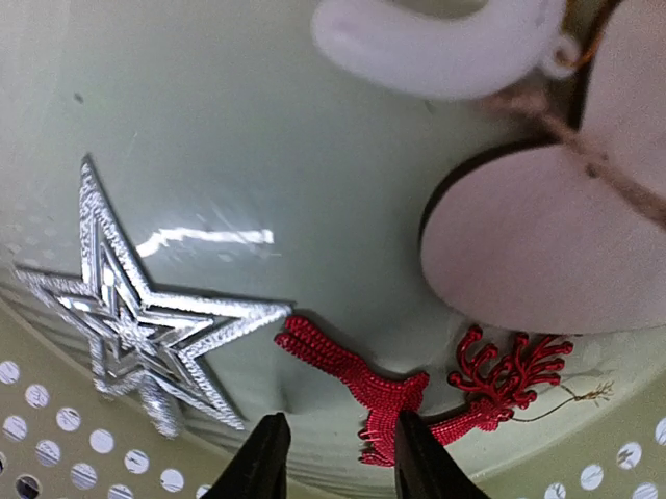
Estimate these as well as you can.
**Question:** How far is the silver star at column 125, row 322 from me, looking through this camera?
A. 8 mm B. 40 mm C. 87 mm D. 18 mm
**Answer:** C

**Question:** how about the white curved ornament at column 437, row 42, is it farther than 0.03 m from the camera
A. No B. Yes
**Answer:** B

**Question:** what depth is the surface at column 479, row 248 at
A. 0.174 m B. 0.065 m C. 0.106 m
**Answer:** B

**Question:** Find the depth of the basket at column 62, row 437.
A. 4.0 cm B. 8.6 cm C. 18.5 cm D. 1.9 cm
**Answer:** B

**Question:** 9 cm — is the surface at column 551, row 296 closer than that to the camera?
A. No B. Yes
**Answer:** B

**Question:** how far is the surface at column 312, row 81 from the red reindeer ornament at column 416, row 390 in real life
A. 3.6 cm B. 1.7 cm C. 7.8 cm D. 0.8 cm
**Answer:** C

